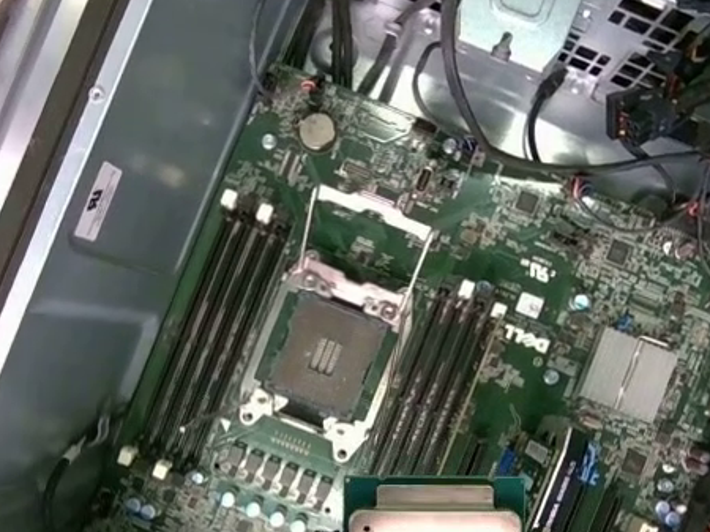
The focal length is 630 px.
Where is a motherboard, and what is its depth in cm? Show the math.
Pixel: (396, 307)
Opposite edges: (168, 314), (703, 523)
Span in the image = √((703 − 168)² + (523 − 314)²) = 574 px
Real span ≈ 31.1 cm
Distance from the camera = focal length × real span ÷ span in the image = 630 × 31.1 ÷ 574 = 34.1 cm
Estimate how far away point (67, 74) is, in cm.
19.6
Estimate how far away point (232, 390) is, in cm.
34.5
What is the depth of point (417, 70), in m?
0.361
